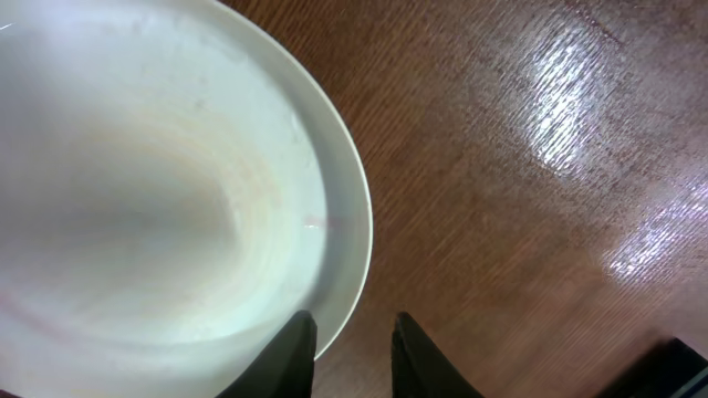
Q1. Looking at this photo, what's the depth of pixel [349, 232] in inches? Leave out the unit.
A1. 6.2

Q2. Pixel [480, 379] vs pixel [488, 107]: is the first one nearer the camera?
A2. No

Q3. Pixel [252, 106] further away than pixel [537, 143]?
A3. No

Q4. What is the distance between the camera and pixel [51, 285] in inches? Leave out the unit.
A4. 6.1

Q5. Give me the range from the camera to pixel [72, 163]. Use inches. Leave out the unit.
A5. 5.4

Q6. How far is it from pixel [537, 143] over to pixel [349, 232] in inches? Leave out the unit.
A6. 3.7

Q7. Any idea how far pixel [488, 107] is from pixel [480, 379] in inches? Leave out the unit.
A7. 6.2

